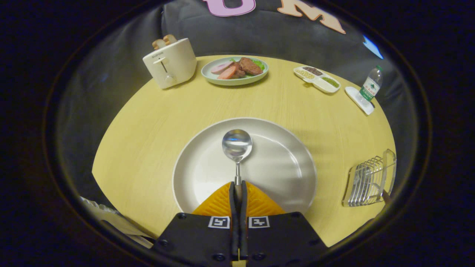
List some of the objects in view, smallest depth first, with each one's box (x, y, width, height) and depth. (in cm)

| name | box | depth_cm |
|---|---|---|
| large white plate | [173, 118, 144, 95] | 18.1 |
| white toaster | [143, 38, 54, 51] | 24.9 |
| plate of meat | [201, 56, 68, 30] | 28.9 |
| white divided sauce dish | [294, 66, 47, 27] | 29.2 |
| large white plate | [201, 56, 68, 30] | 33.7 |

